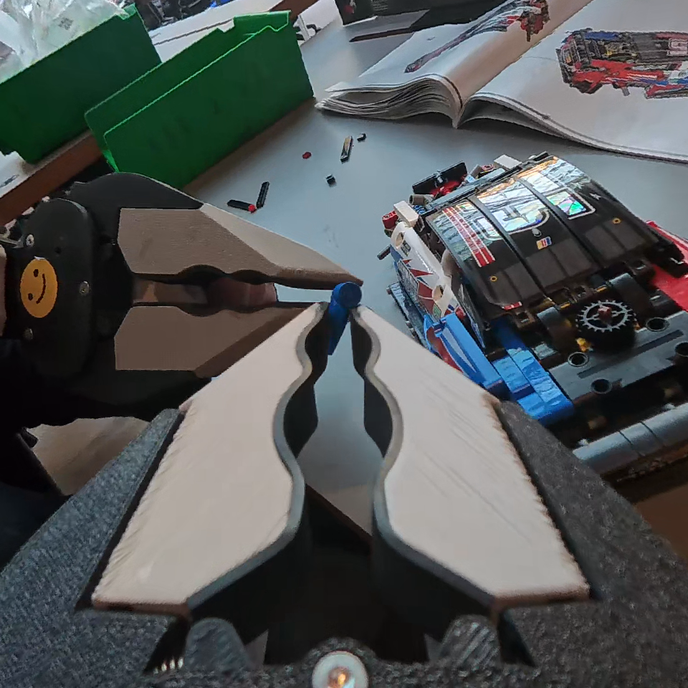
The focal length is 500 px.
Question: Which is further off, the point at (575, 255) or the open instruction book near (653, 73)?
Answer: I'd go with the open instruction book near (653, 73).

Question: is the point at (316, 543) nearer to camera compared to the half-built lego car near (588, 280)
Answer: nope

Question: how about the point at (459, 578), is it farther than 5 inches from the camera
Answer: nope

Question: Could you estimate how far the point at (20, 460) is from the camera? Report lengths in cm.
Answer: Its depth is about 46.8 centimeters.

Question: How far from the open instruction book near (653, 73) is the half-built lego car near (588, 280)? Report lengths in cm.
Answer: ~28.7 centimeters

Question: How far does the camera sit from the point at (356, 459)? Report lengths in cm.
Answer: Close to 27.2 centimeters.

